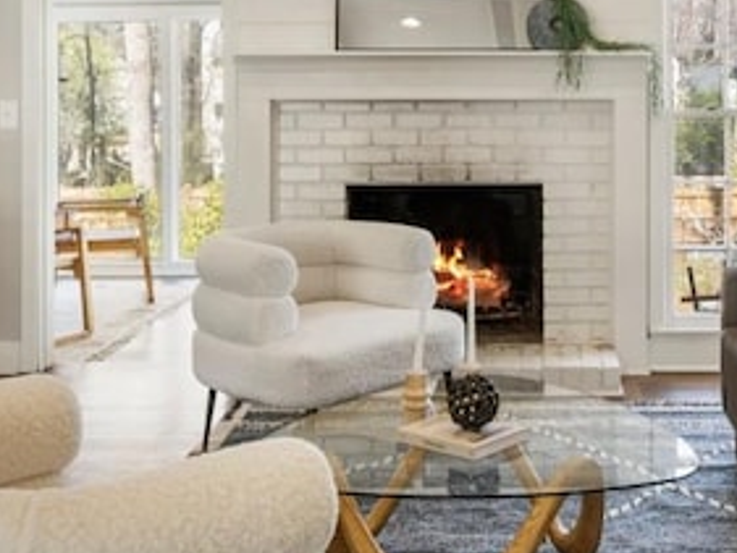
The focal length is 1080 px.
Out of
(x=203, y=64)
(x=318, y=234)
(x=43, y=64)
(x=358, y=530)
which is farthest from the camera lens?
(x=203, y=64)

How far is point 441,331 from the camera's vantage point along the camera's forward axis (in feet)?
12.7

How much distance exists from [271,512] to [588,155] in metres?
3.89

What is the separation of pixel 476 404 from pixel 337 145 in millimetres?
2669

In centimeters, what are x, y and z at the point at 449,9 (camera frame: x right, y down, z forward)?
(37, -121, 485)

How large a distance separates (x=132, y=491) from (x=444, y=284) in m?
3.93

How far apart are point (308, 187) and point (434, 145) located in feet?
2.00

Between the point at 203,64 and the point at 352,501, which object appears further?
the point at 203,64

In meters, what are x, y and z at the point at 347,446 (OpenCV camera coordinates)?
(-0.04, 0.40, 2.63)

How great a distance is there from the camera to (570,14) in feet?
15.3

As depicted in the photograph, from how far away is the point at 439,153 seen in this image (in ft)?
16.3

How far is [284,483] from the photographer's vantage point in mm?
1253

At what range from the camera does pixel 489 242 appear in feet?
16.5

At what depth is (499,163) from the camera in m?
4.93

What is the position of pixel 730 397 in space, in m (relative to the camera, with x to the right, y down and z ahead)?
(1.16, 0.39, 3.39)

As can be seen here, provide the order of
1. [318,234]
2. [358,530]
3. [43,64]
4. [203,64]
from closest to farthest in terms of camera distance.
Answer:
[358,530] < [318,234] < [43,64] < [203,64]

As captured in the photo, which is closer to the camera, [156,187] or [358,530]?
[358,530]

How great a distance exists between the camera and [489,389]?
2.56 metres

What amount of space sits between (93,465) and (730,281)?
2210 millimetres

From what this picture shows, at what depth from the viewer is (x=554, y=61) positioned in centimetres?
472

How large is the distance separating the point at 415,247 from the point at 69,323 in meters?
3.50

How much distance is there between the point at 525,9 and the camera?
15.8 feet

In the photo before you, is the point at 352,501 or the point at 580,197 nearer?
the point at 352,501
